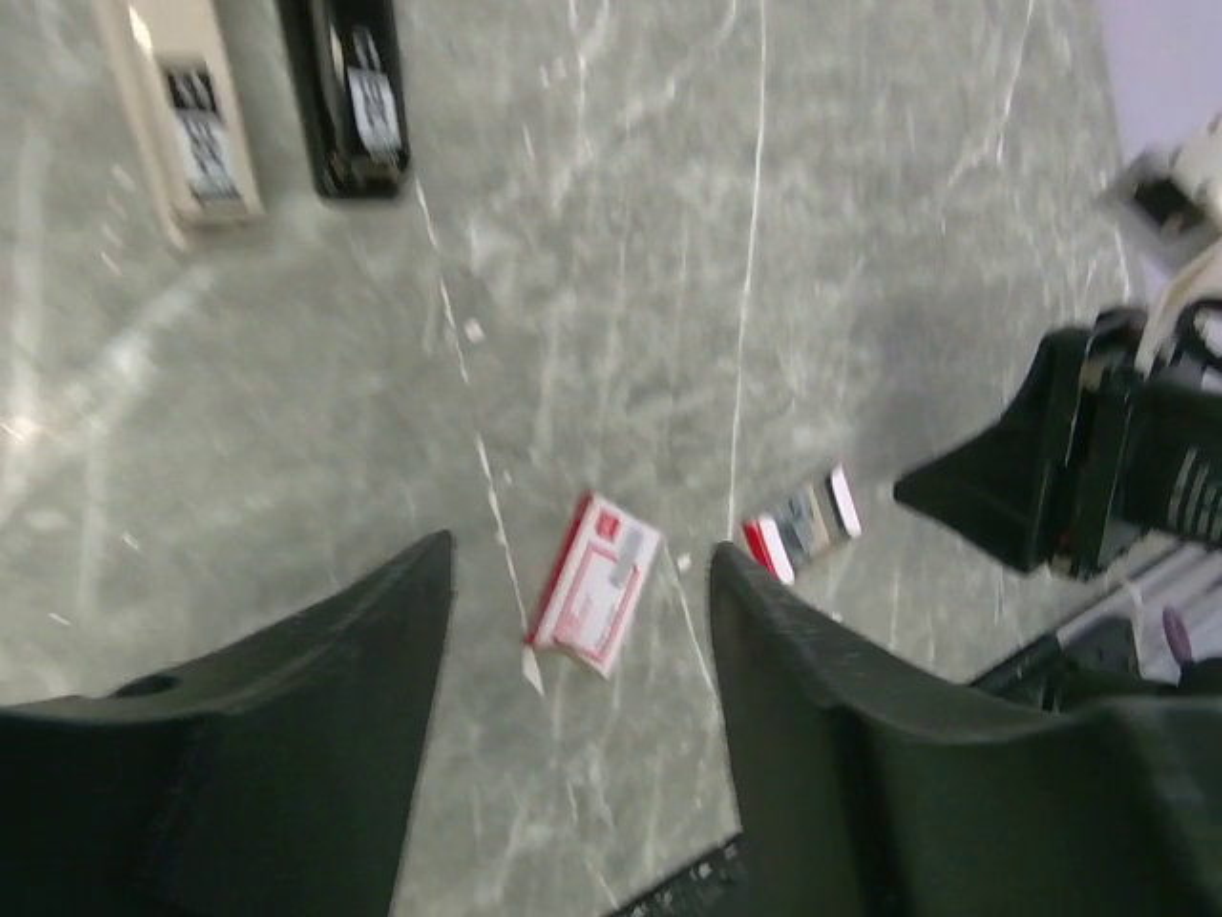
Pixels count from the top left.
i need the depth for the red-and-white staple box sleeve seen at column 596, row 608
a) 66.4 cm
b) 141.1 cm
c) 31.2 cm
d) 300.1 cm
c) 31.2 cm

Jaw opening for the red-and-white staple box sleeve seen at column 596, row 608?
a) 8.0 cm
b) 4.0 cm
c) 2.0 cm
b) 4.0 cm

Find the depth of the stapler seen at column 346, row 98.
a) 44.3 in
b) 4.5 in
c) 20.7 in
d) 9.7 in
d) 9.7 in

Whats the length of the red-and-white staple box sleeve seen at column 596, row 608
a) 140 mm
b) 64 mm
b) 64 mm

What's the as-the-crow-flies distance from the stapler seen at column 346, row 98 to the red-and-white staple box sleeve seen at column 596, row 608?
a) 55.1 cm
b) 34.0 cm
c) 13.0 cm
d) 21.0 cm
d) 21.0 cm

